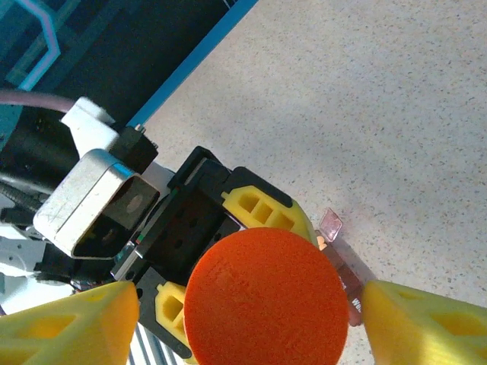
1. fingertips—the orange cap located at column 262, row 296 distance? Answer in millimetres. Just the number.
10
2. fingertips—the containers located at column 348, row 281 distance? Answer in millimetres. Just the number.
280
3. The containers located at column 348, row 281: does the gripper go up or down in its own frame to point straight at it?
down
